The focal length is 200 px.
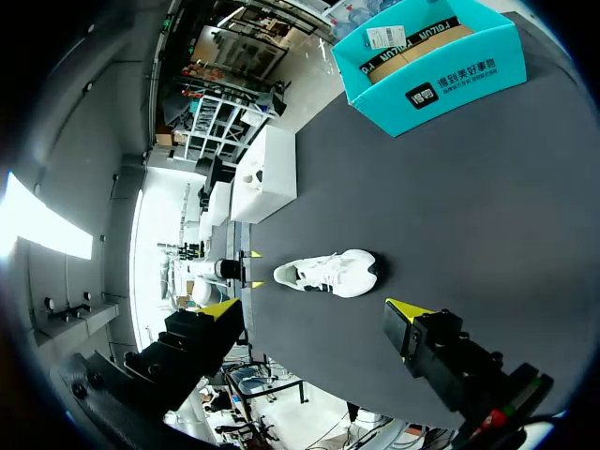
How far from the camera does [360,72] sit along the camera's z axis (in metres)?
0.43

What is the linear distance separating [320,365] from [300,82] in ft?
11.58

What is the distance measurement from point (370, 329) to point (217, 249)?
1.78m

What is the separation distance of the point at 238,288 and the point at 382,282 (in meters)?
1.07

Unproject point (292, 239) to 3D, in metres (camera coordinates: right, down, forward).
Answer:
(-0.080, 0.032, 0.703)

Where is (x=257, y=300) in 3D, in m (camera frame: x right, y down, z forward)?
(-0.286, 0.351, 0.918)

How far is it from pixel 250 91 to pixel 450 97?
3.56m

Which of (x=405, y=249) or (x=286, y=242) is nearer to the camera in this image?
(x=405, y=249)

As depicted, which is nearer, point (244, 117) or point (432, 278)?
point (432, 278)

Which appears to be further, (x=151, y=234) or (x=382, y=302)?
(x=151, y=234)

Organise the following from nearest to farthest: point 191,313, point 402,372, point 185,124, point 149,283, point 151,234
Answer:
1. point 191,313
2. point 402,372
3. point 185,124
4. point 149,283
5. point 151,234

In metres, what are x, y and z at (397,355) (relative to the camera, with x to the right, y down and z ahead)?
(0.179, 0.268, 0.332)

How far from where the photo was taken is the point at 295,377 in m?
1.86

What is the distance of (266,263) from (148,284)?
4.38 meters

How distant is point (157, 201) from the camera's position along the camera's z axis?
3.63 m

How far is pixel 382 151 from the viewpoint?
0.43 metres

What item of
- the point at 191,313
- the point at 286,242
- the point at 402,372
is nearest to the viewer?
the point at 191,313

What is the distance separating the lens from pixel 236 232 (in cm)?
135.4

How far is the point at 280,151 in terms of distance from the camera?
2.297ft

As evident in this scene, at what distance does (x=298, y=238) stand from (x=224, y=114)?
4.32 m

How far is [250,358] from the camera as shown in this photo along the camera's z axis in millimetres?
1727

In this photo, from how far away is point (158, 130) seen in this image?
303.0 centimetres

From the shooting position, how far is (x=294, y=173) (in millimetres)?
724
